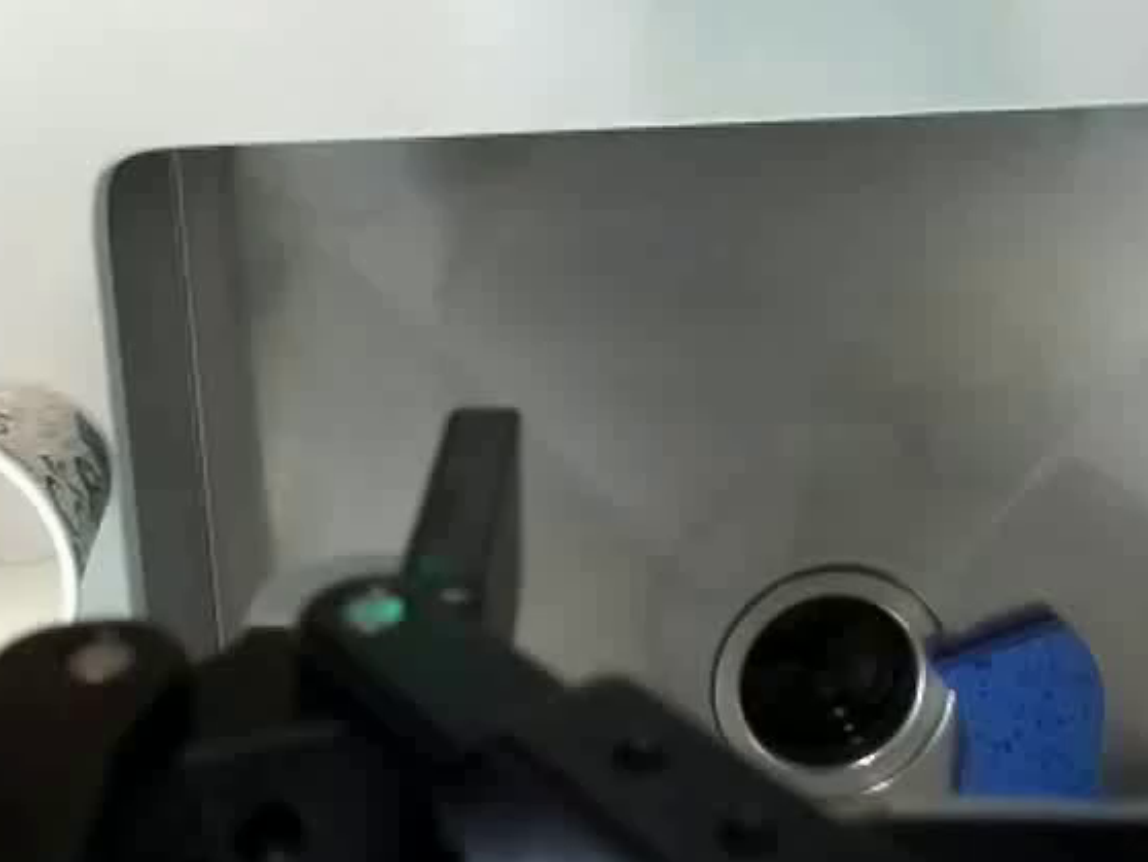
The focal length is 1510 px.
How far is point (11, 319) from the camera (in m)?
0.469
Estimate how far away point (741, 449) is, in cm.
69.2
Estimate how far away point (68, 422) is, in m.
0.454
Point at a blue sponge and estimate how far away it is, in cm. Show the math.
Pixel: (1017, 665)
Endpoints: (960, 721), (1104, 696)
Size in the image = √((1104 − 960)² + (721 − 696)²) = 146 px
Real size ≈ 6.9 cm
Depth = focal length × real size / size in the image = 1510 × 6.9 / 146 = 71.4 cm
